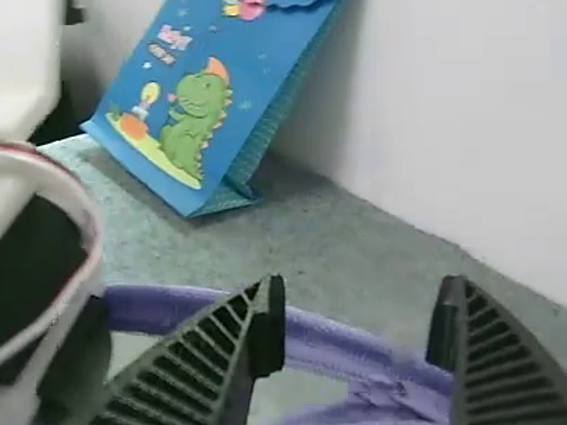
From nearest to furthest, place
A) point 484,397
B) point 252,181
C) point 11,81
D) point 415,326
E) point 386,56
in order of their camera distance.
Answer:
point 484,397
point 11,81
point 415,326
point 386,56
point 252,181

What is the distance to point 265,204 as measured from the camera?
0.566m

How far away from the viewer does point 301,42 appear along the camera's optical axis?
53.7cm

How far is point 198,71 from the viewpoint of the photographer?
1.980 ft

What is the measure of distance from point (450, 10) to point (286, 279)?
0.248m

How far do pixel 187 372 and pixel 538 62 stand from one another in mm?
415

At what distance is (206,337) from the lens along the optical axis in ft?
0.352

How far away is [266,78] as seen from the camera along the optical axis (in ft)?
1.789

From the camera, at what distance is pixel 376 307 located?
0.461 meters

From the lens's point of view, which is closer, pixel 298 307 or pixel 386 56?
pixel 298 307

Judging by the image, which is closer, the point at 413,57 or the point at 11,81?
the point at 11,81

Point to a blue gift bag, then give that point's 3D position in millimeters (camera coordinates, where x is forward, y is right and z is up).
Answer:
[230, 60], at (582, -49, 141)

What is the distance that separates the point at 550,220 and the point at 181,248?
0.940ft

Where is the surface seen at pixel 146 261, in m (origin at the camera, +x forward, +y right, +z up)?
(0.494, -0.103, -0.037)

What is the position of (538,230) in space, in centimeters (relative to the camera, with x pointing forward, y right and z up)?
(47.3, 19.7, -1.4)

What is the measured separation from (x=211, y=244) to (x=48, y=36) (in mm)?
373

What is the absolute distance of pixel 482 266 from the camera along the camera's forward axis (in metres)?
0.505

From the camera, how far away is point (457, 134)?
50.4 cm
